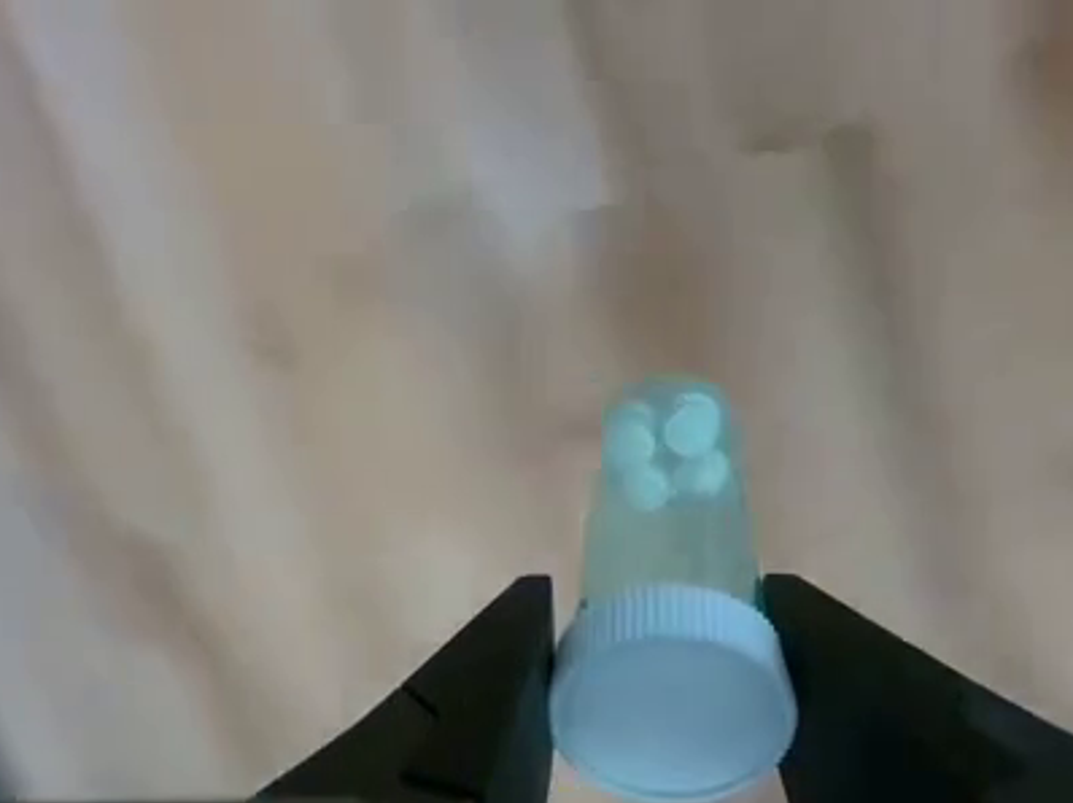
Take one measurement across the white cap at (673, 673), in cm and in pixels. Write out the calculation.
Actual size ~ 2.3 cm
Opposite edges: (673, 586), (673, 801)
Apparent size = 801 - 586 = 215 px
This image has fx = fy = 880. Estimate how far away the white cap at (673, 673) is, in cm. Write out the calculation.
Depth = focal length * actual size / apparent size = 880 * 2.3 / 215 = 9.4 cm
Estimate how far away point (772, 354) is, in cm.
30.9
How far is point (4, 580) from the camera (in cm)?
35.3
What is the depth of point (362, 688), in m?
0.35
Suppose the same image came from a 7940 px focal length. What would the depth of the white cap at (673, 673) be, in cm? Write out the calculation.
Depth = focal length * actual size / apparent size = 7940 * 2.3 / 215 = 84.9 cm
